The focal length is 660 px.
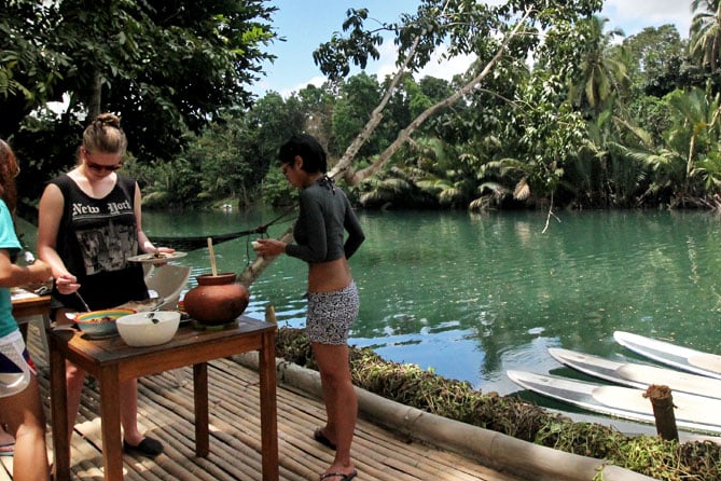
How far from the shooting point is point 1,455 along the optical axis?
3167mm

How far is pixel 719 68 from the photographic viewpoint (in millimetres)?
32821

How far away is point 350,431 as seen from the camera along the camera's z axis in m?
2.88

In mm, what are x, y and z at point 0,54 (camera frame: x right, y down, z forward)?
(-2912, -1517, 5413)

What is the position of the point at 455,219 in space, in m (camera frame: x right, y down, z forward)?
(4.39, -1.00, 30.19)

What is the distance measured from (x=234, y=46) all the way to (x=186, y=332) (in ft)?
23.0

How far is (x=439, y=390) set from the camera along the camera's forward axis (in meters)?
3.65

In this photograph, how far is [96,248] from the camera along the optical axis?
2.88 metres

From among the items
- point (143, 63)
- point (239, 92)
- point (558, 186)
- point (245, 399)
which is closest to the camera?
point (245, 399)

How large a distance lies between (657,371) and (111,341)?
18.3 feet

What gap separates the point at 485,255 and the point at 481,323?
25.5 feet

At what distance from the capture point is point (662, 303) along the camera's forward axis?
11.0m

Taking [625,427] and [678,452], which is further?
[625,427]

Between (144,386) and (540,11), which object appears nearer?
(144,386)

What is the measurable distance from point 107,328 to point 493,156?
30534 millimetres

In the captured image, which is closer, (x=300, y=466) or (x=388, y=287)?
(x=300, y=466)

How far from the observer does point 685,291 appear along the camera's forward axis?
1182cm

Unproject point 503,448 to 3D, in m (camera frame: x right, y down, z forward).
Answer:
(0.63, 0.90, 2.90)

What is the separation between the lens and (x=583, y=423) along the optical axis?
310cm

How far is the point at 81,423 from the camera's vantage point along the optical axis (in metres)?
3.61

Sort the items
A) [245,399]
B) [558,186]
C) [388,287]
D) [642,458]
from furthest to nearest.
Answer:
1. [558,186]
2. [388,287]
3. [245,399]
4. [642,458]

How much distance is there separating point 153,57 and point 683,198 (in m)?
26.6

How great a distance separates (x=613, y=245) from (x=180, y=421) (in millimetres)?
17048
